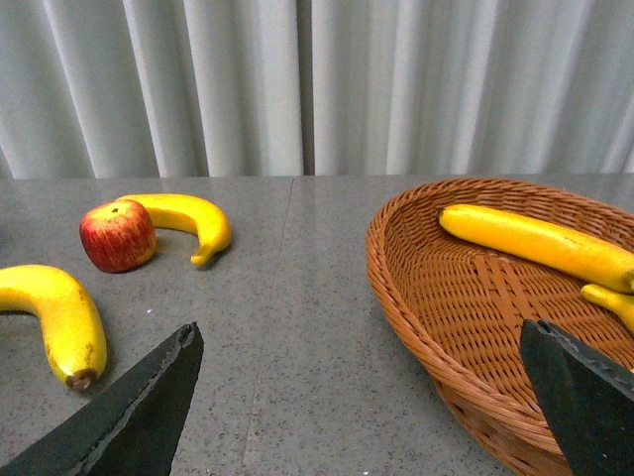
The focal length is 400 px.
* **farther of the spot at pixel [489, 26] and the basket at [416, 298]:** the spot at pixel [489, 26]
* **farther of the spot at pixel [579, 311] and the spot at pixel [161, 453]:** the spot at pixel [579, 311]
* **farther of the spot at pixel [41, 104] and the spot at pixel [504, 413]:** the spot at pixel [41, 104]
* **depth of the spot at pixel [367, 112]:** 624 mm
* **the spot at pixel [339, 71] z distance from camera:** 581 mm
* **3D dist the spot at pixel [339, 71] to the basket at [416, 298]:** 392 mm
